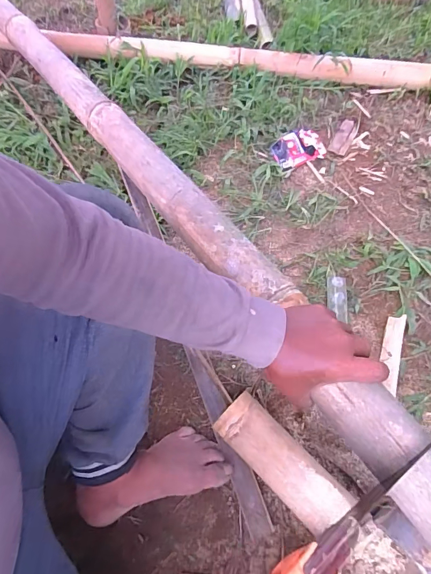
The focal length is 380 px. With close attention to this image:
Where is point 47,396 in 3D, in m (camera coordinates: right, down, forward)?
(-0.177, 0.116, 0.403)

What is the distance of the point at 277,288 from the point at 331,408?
0.149 metres

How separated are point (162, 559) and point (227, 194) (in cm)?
68.5

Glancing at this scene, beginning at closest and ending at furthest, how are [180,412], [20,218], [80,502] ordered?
[20,218], [80,502], [180,412]

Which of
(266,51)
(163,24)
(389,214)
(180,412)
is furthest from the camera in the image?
(163,24)

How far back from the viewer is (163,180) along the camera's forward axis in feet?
1.936

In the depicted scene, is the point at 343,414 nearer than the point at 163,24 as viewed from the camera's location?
Yes

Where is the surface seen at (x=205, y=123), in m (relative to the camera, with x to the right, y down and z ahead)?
(-0.025, -0.405, 0.943)

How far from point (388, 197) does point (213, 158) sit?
415 mm

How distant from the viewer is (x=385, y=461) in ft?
1.233

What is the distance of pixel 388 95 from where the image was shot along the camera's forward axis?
1.007 metres

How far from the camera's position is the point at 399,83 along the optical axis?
101.2cm

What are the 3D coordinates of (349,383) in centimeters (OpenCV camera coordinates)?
(14.4, 10.4, 41.1)

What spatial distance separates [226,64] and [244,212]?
0.495m

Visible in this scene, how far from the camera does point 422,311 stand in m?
0.707

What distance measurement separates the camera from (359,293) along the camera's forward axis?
0.722m

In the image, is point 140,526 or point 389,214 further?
point 389,214

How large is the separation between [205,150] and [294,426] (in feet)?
2.116

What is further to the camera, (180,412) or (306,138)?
(306,138)

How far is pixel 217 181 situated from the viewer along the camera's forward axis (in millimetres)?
882

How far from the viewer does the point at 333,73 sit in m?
1.016

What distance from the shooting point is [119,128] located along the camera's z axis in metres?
0.680

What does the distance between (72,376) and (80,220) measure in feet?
0.659
